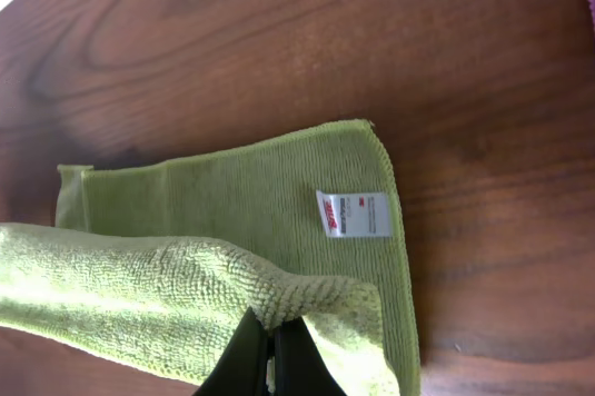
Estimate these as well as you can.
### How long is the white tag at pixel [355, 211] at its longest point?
About 33 millimeters, I think.

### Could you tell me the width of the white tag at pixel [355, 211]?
Around 21 millimeters across.

